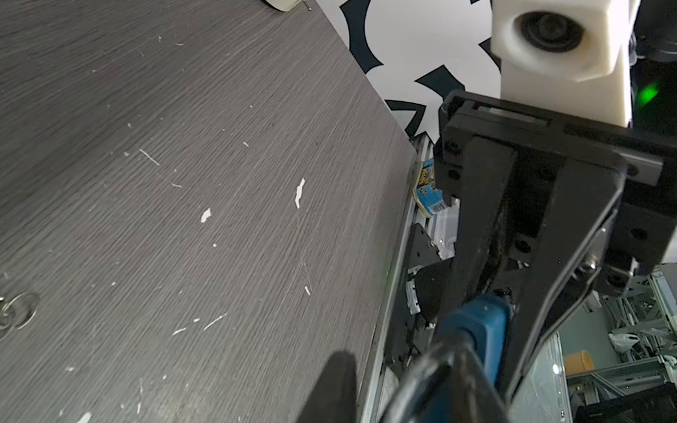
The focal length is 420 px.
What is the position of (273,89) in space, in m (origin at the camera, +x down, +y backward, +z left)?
(-0.125, -0.453, 0.068)

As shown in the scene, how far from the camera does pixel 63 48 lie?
297 millimetres

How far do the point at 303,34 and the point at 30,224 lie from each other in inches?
14.67

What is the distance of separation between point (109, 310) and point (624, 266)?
275mm

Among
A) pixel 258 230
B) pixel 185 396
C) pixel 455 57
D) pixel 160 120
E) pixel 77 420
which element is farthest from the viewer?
pixel 455 57

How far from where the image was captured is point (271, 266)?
382 mm

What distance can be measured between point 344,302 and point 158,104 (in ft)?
0.789

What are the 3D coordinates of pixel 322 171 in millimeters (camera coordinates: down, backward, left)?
(-44, -480, 14)

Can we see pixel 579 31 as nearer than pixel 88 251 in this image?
Yes

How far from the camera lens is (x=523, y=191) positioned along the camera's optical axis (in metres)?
0.160

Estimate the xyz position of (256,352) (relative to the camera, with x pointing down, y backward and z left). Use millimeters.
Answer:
(94, -349, 57)

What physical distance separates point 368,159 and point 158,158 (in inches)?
11.58

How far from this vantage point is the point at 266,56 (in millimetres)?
464

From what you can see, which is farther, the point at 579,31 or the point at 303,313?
the point at 303,313

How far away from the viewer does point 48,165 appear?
273 millimetres

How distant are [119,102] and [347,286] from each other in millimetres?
260

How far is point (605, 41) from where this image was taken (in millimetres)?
96

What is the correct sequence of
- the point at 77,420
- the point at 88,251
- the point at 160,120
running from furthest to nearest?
the point at 160,120, the point at 88,251, the point at 77,420

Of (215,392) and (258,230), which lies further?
(258,230)

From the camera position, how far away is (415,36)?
0.640m

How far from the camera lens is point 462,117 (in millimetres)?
168

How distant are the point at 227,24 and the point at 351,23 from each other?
11.38 inches

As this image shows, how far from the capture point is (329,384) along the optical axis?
0.086 meters
